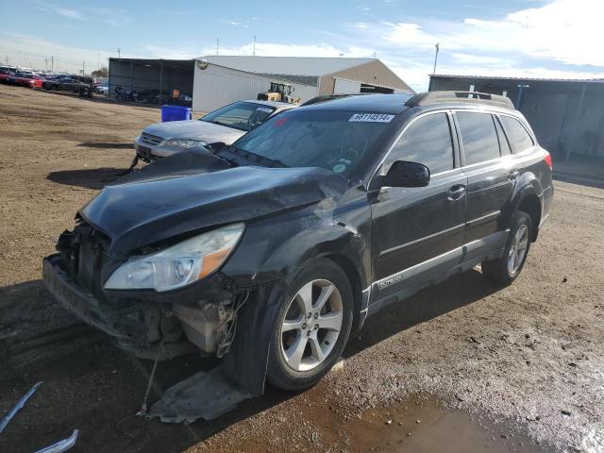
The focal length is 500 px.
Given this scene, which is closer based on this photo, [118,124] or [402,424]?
[402,424]

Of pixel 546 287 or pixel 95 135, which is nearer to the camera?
pixel 546 287

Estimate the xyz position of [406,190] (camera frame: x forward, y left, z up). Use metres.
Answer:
(3.67, -0.76, 0.27)

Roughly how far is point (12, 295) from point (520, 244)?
4.91 metres

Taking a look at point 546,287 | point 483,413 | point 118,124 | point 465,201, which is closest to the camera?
point 483,413

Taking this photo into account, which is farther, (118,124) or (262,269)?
(118,124)

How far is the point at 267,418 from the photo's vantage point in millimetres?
2932

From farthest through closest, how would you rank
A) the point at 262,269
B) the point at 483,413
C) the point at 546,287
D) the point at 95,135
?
the point at 95,135 > the point at 546,287 > the point at 483,413 > the point at 262,269

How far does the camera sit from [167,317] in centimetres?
267

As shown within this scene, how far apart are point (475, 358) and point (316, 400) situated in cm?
146

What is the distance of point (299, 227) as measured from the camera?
9.48 feet

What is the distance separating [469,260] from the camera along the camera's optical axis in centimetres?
454

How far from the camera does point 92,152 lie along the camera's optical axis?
12156 millimetres

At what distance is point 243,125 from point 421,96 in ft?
20.3

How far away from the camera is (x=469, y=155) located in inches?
175

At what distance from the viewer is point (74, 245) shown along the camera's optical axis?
3.09m

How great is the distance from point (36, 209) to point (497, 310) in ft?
18.6

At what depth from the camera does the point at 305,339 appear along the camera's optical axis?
3090 mm

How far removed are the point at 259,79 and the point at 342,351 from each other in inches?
1546

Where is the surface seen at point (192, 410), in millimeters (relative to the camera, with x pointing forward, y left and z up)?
(2807, 617, -1030)

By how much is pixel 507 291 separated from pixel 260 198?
3599 millimetres

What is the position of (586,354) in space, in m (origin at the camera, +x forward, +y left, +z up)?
(4.11, -2.34, -1.05)

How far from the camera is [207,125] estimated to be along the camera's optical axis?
949cm
